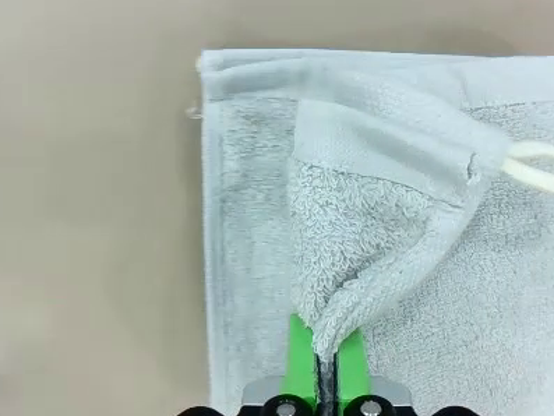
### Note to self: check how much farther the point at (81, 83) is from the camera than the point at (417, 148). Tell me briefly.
Estimated 5.8 cm.

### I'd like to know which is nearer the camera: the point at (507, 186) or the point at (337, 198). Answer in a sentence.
The point at (337, 198) is the nearer one.

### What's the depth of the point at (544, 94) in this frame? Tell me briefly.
Around 17.8 cm.

